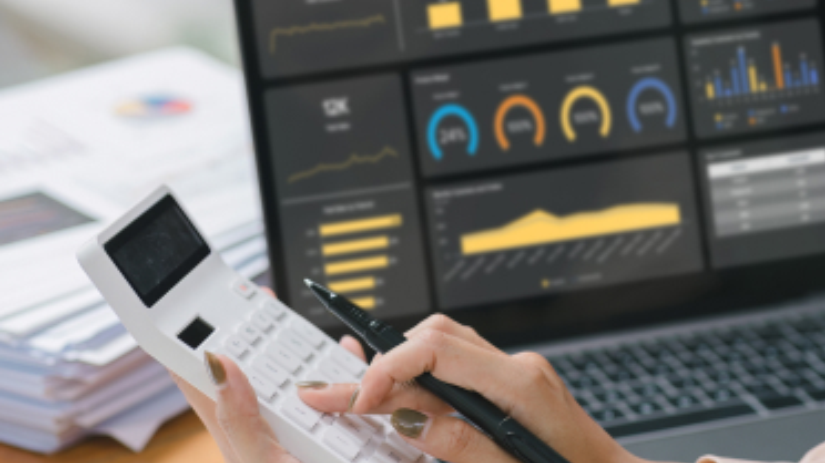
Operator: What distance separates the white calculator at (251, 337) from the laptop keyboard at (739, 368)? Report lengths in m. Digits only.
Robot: 0.228
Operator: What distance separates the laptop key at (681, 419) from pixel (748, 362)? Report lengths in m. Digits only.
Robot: 0.059
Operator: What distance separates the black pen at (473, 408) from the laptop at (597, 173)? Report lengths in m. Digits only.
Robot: 0.218
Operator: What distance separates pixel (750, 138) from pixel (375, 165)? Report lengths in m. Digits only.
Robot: 0.177
